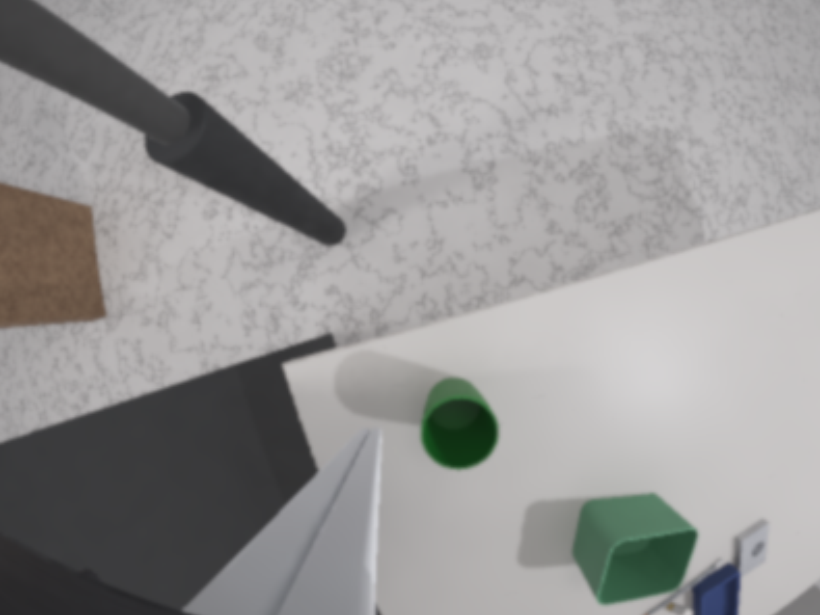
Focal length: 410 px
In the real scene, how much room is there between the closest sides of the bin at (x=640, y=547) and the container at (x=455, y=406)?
about 15.7 centimetres
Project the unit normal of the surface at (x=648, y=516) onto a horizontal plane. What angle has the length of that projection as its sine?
about 90 degrees
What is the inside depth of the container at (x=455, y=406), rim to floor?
about 8.6 centimetres
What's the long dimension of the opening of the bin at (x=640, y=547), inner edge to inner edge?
about 9.9 centimetres
